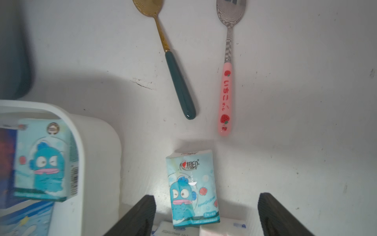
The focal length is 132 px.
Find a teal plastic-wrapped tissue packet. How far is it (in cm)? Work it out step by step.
Position in the image: (191, 189)
Edges: (169, 190), (215, 185)
Span in the image = √((215 − 169)² + (190 − 185)²) = 46 px
True span ≈ 5.1 cm
Distance from the camera = focal length × true span ÷ span in the image = 132 × 5.1 ÷ 46 = 14.6 cm
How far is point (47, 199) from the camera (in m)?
0.126
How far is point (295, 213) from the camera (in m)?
0.153
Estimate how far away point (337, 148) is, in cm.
15.0
